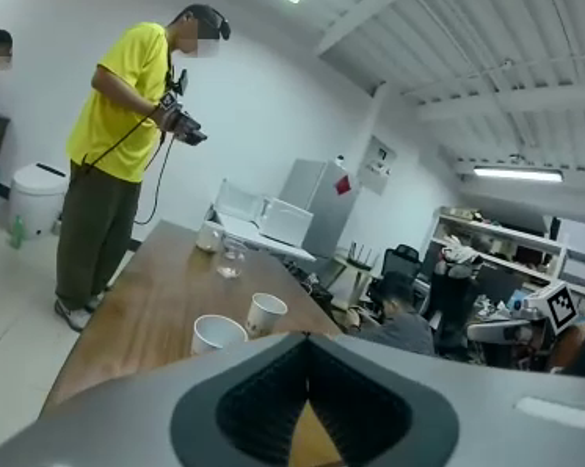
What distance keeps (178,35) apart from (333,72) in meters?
2.16

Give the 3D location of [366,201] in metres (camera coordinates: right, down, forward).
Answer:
(0.881, -0.380, 2.716)

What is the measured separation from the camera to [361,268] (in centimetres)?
233.6

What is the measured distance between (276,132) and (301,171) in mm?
513

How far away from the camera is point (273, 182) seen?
2.40 metres

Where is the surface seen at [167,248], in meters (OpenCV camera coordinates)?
(-0.409, 0.053, 0.727)

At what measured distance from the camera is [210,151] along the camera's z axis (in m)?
2.12

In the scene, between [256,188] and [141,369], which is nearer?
[141,369]

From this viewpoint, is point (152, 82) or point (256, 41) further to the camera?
point (256, 41)

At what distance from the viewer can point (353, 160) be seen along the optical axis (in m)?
2.58

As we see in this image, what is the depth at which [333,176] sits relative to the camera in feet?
6.64

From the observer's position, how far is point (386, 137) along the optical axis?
2.61 metres

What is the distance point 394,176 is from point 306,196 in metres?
1.46

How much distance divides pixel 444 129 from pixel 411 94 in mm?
783

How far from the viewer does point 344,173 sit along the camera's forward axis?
6.808ft

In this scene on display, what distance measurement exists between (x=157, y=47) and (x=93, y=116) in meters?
0.34

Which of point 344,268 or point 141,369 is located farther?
point 344,268

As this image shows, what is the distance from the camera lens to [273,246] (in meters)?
1.40

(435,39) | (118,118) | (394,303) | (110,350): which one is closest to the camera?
(110,350)

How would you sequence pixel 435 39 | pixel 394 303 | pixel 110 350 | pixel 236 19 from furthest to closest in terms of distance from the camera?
1. pixel 236 19
2. pixel 435 39
3. pixel 394 303
4. pixel 110 350

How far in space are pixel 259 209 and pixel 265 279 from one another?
3.494ft

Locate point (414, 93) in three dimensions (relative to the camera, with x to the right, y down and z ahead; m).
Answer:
(1.529, -1.745, 2.434)

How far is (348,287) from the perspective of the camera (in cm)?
268.4
